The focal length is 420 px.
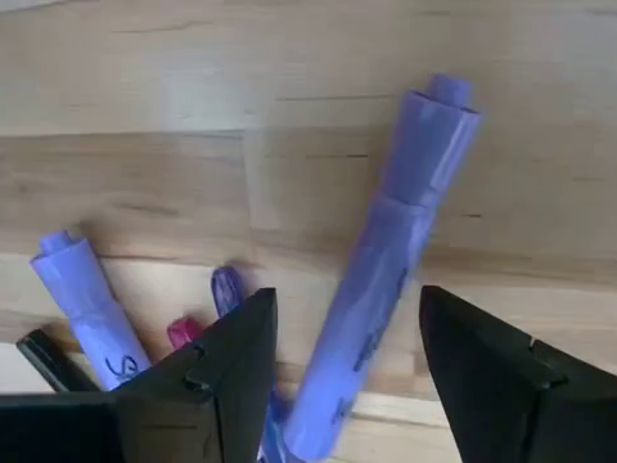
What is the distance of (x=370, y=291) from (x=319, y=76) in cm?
5.6

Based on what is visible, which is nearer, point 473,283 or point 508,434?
point 508,434

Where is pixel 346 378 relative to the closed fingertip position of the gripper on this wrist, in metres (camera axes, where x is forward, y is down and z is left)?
(0.012, 0.024, 0.001)

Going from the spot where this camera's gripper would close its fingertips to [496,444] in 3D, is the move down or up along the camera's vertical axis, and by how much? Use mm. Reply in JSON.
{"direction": "down", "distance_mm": 17}

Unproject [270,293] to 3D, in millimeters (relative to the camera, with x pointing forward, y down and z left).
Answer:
(102, 15, 9)

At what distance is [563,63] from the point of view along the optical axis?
3.55 inches

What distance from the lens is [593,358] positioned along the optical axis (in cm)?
11.4

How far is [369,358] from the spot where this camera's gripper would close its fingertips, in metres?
0.021

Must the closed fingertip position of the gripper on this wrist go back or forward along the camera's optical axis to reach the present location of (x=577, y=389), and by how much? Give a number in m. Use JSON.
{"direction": "back", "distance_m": 0.052}

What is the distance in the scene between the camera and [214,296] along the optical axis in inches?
5.29

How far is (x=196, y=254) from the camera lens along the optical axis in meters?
0.137

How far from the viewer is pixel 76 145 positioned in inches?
5.27

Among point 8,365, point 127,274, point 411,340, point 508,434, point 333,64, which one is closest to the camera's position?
point 508,434

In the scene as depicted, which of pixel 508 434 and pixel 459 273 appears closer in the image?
pixel 508 434

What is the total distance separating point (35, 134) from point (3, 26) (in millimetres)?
32

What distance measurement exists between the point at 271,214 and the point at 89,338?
77mm

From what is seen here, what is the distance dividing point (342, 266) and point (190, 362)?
0.065 m

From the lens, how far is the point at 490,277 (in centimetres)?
11.3

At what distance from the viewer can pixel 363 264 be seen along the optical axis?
10.9cm

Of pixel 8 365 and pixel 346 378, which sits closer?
pixel 346 378

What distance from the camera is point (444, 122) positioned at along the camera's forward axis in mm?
92

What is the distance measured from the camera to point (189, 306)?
14.7cm

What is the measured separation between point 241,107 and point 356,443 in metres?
0.121

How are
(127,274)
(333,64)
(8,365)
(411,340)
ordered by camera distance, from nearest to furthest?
(333,64)
(411,340)
(127,274)
(8,365)

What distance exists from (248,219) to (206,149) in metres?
0.024

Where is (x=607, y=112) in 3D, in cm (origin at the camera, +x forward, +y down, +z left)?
(9.1, -2.7, -6.7)

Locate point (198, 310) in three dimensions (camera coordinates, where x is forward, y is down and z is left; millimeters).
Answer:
(146, 28, 38)
